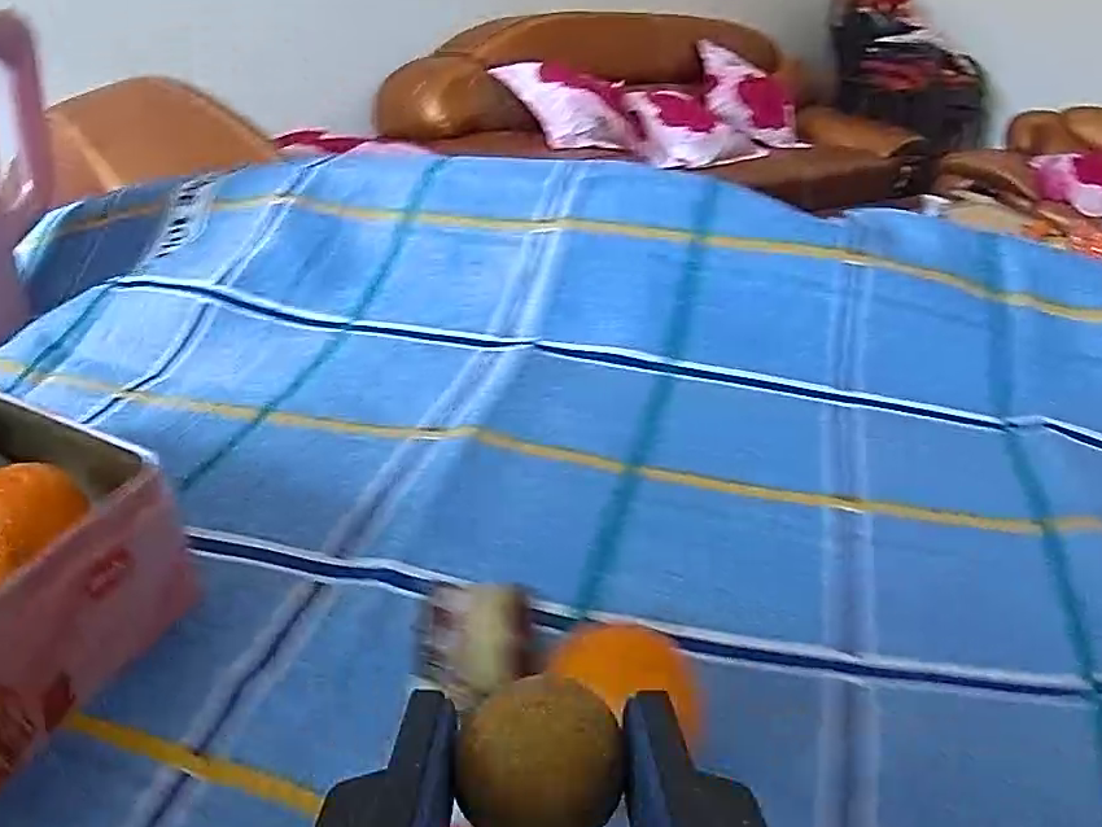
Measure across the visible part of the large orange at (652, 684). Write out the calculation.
True size: about 3.6 cm
Endpoints: (573, 632), (702, 718)
Size in the image = sqrt((702 - 573)^2 + (718 - 632)^2) = 155 px
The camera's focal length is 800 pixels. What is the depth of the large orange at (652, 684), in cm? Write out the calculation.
Depth = focal length * true size / size in the image = 800 * 3.6 / 155 = 18.6 cm
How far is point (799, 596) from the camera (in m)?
0.232
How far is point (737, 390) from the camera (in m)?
0.332
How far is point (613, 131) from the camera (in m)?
2.127
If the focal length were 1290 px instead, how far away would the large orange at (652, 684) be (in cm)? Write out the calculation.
Depth = focal length * true size / size in the image = 1290 * 3.6 / 155 = 30.0 cm
